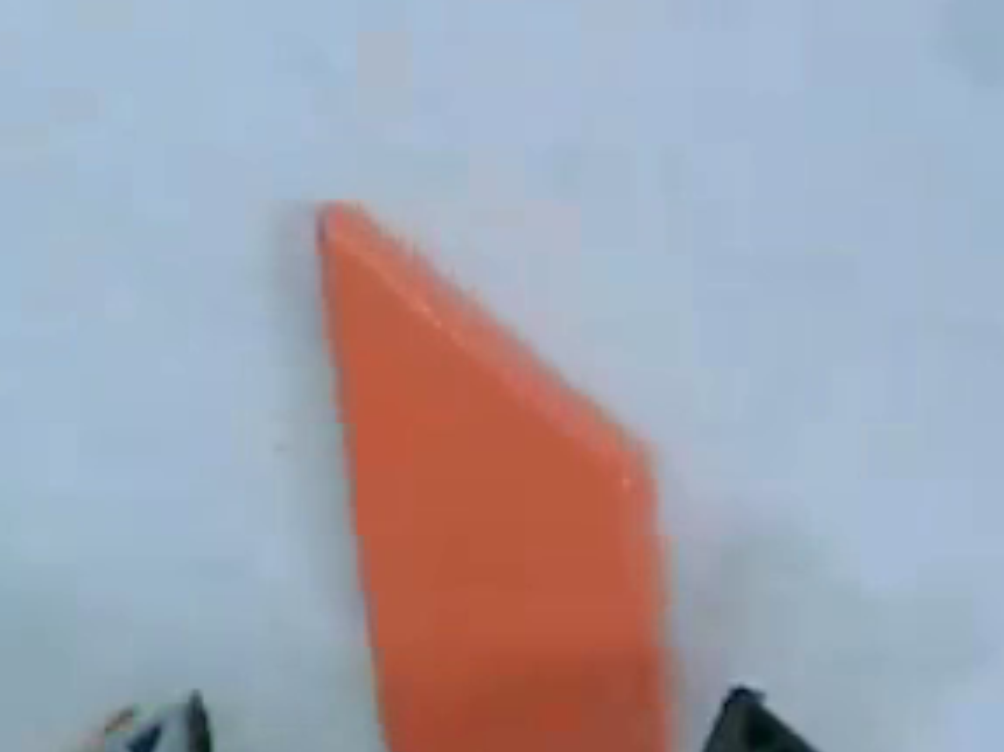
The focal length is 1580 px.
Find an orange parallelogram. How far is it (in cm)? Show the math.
Pixel: (505, 498)
Endpoints: (370, 616), (661, 578)
Apparent span = √((661 − 370)² + (616 − 578)²) = 293 px
Actual span ≈ 2.5 cm
Distance = focal length × actual span / apparent span = 1580 × 2.5 / 293 = 13.5 cm
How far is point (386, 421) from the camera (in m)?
0.133
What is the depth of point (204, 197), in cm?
14.1
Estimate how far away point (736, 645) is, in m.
0.137
